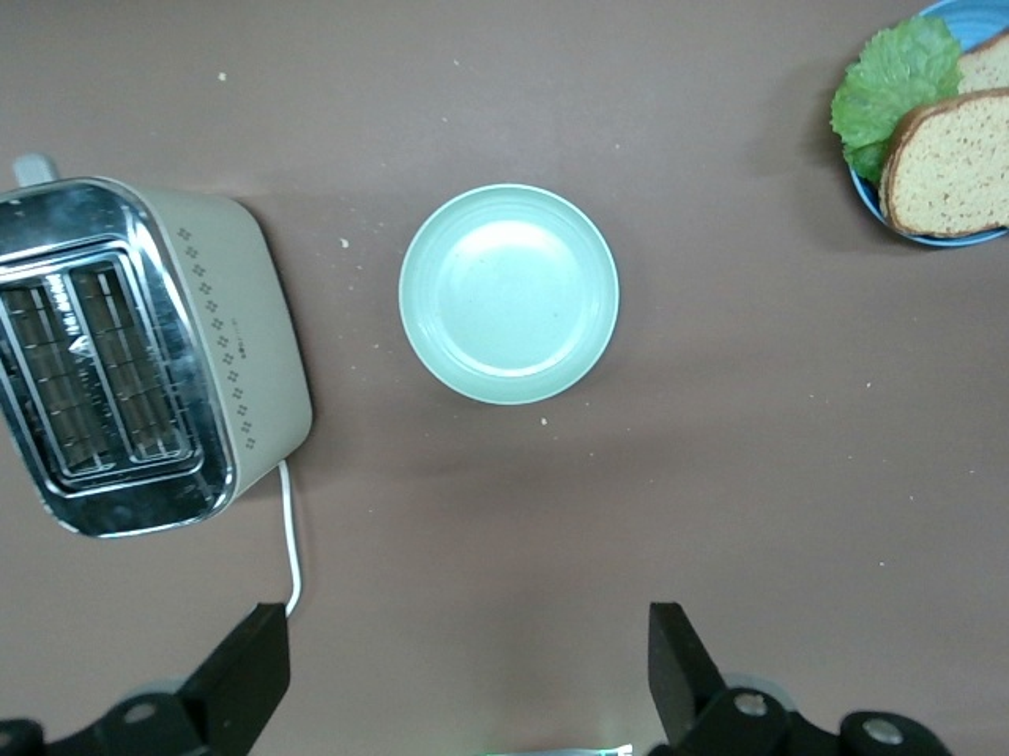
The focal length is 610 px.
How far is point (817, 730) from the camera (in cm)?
10.6
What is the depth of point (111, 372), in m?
0.426
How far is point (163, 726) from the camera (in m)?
0.099
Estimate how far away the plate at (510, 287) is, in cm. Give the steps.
Physical size ≈ 19.9 cm
Opposite edges: (399, 294), (618, 294)
Size in the image = 618 − 399 = 219 px
Distance from the camera = focal length × physical size ÷ size in the image = 610 × 19.9 ÷ 219 = 55.4 cm
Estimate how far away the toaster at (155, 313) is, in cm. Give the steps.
Physical size ≈ 24.2 cm
Opposite edges: (155, 189), (155, 529)
Size in the image = 529 − 189 = 340 px
Distance from the camera = focal length × physical size ÷ size in the image = 610 × 24.2 ÷ 340 = 43.4 cm
